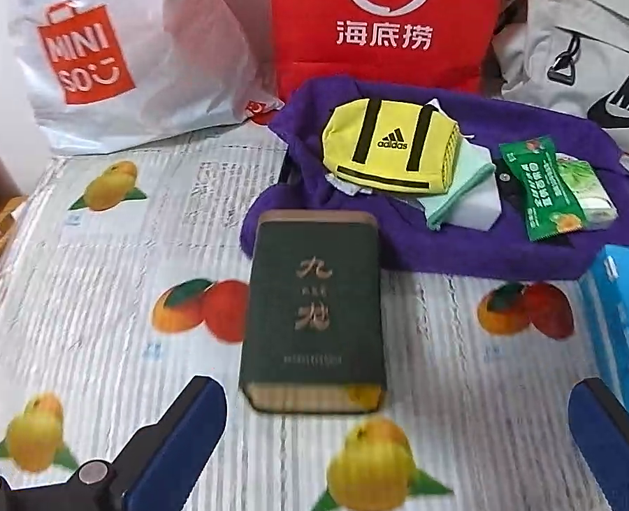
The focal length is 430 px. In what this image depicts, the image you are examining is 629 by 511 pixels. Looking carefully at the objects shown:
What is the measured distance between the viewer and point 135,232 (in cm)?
36.0

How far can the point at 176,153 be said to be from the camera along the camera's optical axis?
42.0 cm

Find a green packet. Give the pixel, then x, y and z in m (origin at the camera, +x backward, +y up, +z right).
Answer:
(545, 188), at (-0.354, 0.064, 0.212)

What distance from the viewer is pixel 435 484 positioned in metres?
0.232

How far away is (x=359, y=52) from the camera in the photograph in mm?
409

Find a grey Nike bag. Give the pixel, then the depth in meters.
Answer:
(615,83), 0.367 meters

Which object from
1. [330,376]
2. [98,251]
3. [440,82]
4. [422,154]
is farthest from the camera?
[440,82]

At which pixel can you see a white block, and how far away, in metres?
(479,212), 0.324 metres

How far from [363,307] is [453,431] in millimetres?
105

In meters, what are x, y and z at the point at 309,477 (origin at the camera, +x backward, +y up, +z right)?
(-0.240, -0.135, -0.008)

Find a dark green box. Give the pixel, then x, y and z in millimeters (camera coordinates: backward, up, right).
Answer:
(314, 314), at (-238, -32, 0)

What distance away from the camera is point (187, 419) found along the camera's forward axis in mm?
93

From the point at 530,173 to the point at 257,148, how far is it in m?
0.269

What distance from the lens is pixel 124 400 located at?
0.890ft

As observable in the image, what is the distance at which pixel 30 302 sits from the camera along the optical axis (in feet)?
1.046

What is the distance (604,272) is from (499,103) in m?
0.232

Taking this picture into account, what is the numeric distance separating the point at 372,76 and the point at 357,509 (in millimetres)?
402

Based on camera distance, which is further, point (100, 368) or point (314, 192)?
point (314, 192)

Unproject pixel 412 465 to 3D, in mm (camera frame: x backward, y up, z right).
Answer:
(-240, -131, 57)

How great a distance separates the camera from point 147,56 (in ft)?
1.051

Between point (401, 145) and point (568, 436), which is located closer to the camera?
point (568, 436)

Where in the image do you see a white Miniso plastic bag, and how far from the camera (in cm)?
[112, 6], 27.5 cm

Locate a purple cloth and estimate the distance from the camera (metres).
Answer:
[475, 258], 0.306 metres
